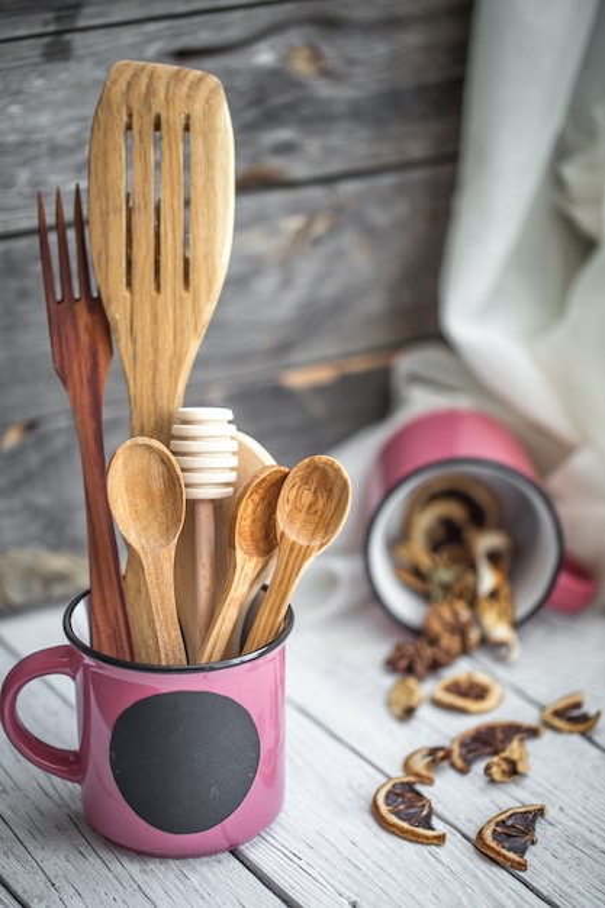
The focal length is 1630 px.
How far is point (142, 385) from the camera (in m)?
0.601
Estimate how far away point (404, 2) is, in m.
0.803
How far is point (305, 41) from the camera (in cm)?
78.5
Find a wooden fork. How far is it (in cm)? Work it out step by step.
Location: (86, 405)
Edges: (60, 196), (121, 657)
Apparent size = √((121 − 60)² + (657 − 196)²) = 465 px
Actual size ≈ 17.0 cm
Distance = focal length × actual size / apparent size = 1630 × 17.0 / 465 = 59.6 cm
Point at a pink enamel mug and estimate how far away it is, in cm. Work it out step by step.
Location: (505, 483)
Edges: (383, 446), (592, 596)
Apparent size = √((592 − 383)² + (596 − 446)²) = 257 px
Actual size ≈ 12.5 cm
Distance = focal length × actual size / apparent size = 1630 × 12.5 / 257 = 79.3 cm
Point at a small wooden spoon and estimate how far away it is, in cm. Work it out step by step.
Location: (151, 531)
Edges: (137, 438), (169, 662)
Apparent size = √((169 − 137)² + (662 − 438)²) = 226 px
Actual size ≈ 8.0 cm
Distance = focal length × actual size / apparent size = 1630 × 8.0 / 226 = 57.7 cm
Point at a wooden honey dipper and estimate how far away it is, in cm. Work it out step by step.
Location: (202, 488)
Edges: (193, 662), (208, 406)
Apparent size = √((208 − 193)² + (662 − 406)²) = 256 px
Actual size ≈ 9.1 cm
Distance = focal length × actual size / apparent size = 1630 × 9.1 / 256 = 57.9 cm
